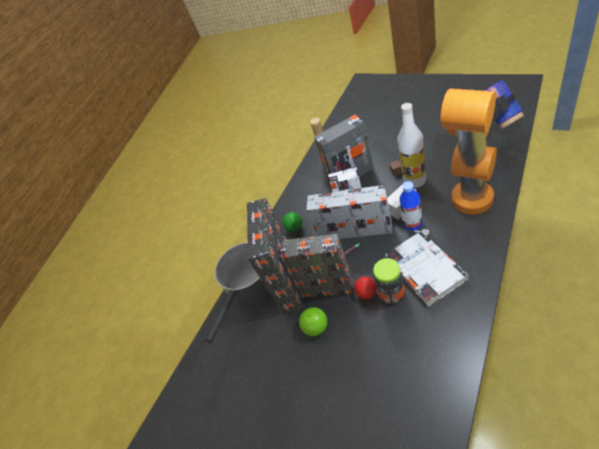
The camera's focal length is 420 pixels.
How far is the bottle at pixel (410, 207) from pixel (378, 276)? In feet, please. Around 0.8 feet.
How far is the box at pixel (345, 147) from pixel (299, 232)? In feet, please. Around 1.1 feet.
How far is pixel (132, 255) from pixel (235, 232)? In feet, please. Around 2.4 feet.
How far is pixel (567, 122) from pixel (450, 289)? In feet, please. Around 6.0 feet.
Which of the bottle at pixel (410, 207) or the box at pixel (345, 147) is the shorter distance from the camera? The bottle.
What margin of depth does pixel (132, 255) have over pixel (378, 276)? In feet, please. Around 5.5 feet.
Is pixel (567, 122) in front of pixel (118, 446), as seen from the camera? True or false? False.
Between pixel (299, 232) and pixel (235, 232), which is nearer the lens? Pixel (299, 232).
